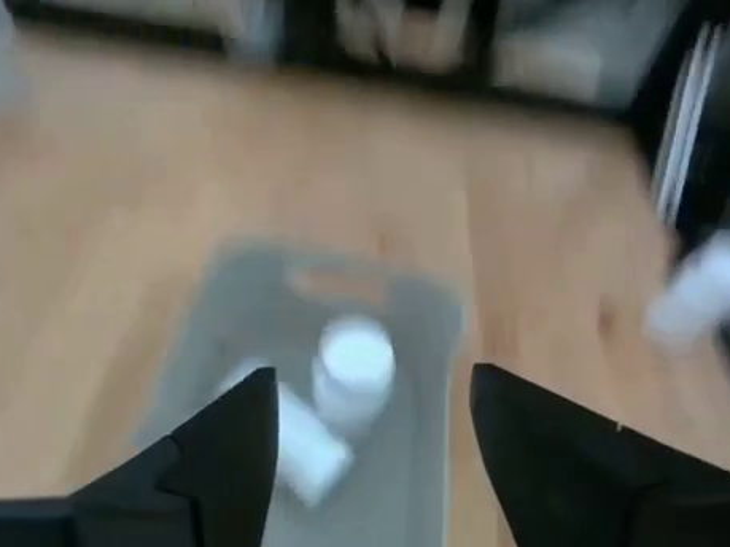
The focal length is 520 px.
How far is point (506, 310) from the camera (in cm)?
38.5
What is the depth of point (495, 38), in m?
0.520
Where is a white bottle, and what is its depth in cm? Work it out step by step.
Pixel: (353, 364)
Endpoints: (314, 377), (392, 377)
Apparent span = 392 − 314 = 78 px
True span ≈ 3.8 cm
Distance = focal length × true span ÷ apparent span = 520 × 3.8 ÷ 78 = 25.3 cm
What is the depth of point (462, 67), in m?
0.540
